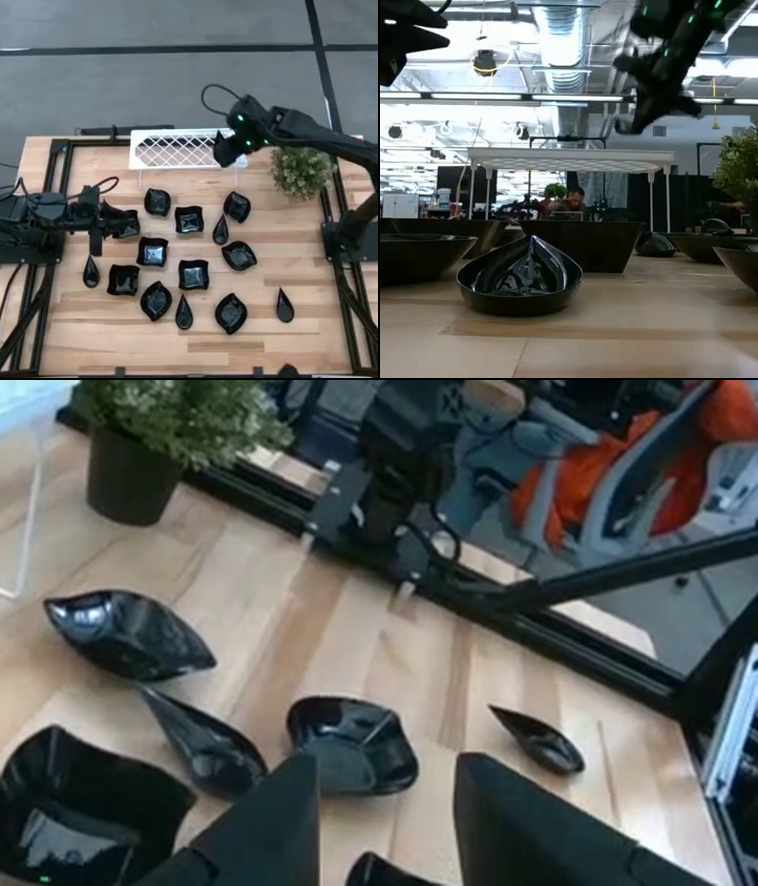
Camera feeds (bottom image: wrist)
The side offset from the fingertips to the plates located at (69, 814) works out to 13.8 centimetres left.
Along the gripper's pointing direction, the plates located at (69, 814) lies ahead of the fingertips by 21.9 centimetres.
